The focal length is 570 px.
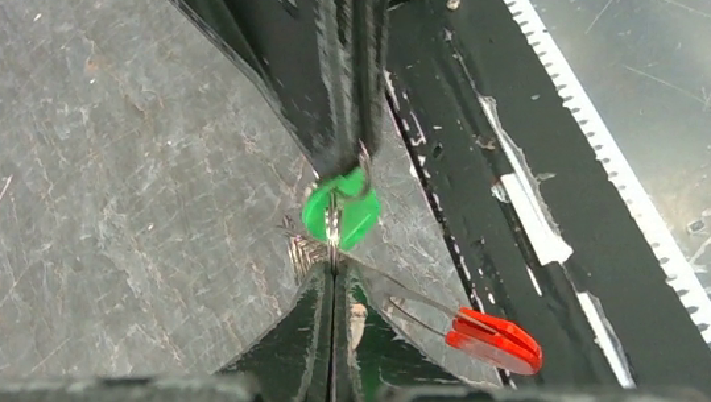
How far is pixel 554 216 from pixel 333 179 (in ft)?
0.931

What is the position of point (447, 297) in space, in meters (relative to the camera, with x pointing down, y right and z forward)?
(0.065, 0.062, 0.388)

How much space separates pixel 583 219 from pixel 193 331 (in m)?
0.294

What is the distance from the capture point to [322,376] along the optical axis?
0.082 meters

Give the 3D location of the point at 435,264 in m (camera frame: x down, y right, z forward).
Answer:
(0.044, 0.056, 0.399)

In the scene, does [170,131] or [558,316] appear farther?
[170,131]

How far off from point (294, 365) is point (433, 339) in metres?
0.310

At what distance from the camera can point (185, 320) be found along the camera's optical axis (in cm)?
43.8

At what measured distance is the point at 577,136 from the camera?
0.398 metres

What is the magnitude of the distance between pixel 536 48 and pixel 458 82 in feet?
0.207

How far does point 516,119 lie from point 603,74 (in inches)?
2.71

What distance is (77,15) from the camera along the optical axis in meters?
0.613

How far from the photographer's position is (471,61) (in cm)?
44.5

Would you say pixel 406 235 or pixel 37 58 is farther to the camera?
pixel 37 58

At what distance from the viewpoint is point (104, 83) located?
1.838 feet

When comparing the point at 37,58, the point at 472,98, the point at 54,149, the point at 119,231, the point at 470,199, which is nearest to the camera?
the point at 470,199

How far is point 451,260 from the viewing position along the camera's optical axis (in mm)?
398

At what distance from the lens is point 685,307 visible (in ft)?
1.121

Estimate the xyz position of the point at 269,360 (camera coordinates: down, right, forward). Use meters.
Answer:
(0.024, -0.013, 0.086)

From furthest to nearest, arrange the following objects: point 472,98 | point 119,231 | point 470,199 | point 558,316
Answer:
point 119,231, point 472,98, point 470,199, point 558,316

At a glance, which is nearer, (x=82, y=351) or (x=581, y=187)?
(x=581, y=187)

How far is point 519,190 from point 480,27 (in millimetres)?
142

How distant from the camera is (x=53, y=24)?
0.620 metres
